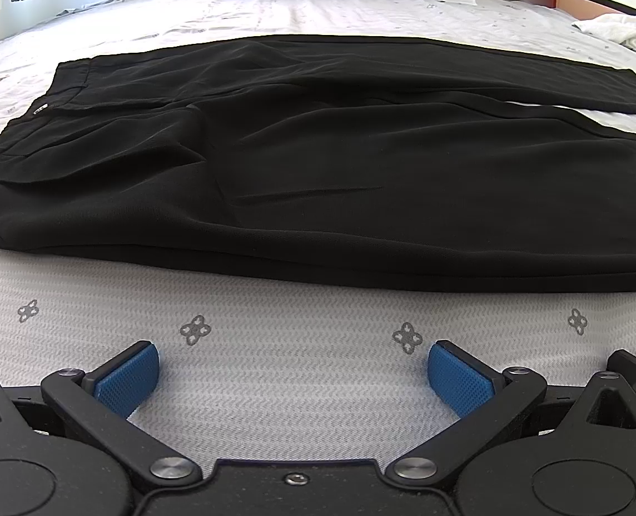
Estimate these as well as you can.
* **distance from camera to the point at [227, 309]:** 17 cm
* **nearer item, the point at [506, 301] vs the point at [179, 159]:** the point at [506, 301]
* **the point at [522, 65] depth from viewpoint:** 49 cm
